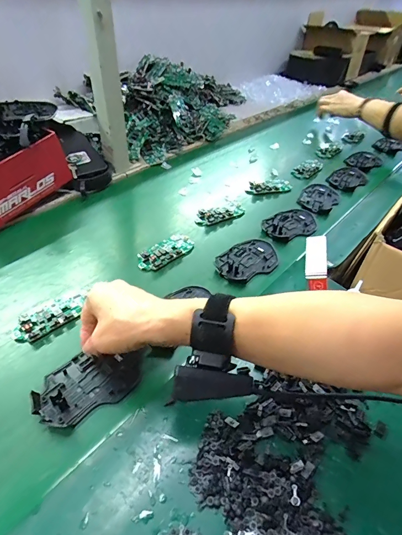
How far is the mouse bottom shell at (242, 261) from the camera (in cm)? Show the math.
Opposite edges: (218, 273), (275, 250)
Physical span ≈ 9.5 cm
Span in pixels = √((275 - 218)² + (273 - 250)²) = 61 px
Focal length ≈ 330 px
Depth = focal length × physical span / span in pixels = 330 × 9.5 / 61 = 51.4 cm
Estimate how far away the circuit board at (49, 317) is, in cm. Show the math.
Opposite edges: (12, 337), (85, 298)
Physical span ≈ 10.4 cm
Span in pixels = √((85 - 12)² + (337 - 298)²) = 83 px
Depth = focal length × physical span / span in pixels = 330 × 10.4 / 83 = 41.3 cm
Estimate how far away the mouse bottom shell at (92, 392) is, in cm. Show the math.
Opposite edges: (31, 413), (144, 350)
Physical span ≈ 13.7 cm
Span in pixels = √((144 - 31)² + (413 - 350)²) = 129 px
Depth = focal length × physical span / span in pixels = 330 × 13.7 / 129 = 35.0 cm
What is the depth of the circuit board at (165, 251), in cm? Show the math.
Opposite edges: (138, 267), (190, 239)
Physical span ≈ 9.2 cm
Span in pixels = √((190 - 138)² + (267 - 239)²) = 59 px
Depth = focal length × physical span / span in pixels = 330 × 9.2 / 59 = 51.5 cm
